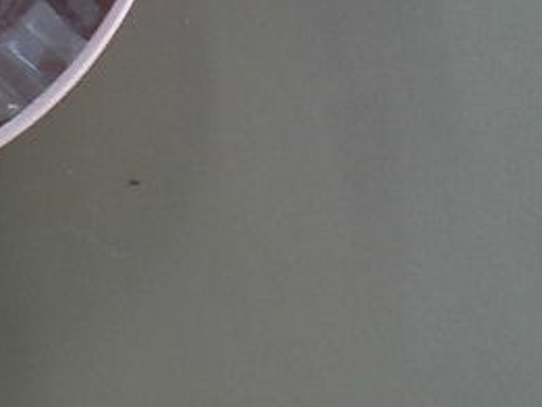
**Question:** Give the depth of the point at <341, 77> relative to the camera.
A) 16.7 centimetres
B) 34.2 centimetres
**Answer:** B) 34.2 centimetres

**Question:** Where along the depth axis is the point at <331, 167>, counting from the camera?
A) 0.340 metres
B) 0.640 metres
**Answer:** A) 0.340 metres

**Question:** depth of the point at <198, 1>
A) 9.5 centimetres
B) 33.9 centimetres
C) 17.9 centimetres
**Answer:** B) 33.9 centimetres

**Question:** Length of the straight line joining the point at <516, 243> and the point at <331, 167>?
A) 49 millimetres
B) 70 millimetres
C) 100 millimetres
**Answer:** B) 70 millimetres

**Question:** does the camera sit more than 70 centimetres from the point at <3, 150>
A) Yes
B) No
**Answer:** B) No

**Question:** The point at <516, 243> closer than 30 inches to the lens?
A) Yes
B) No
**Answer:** A) Yes

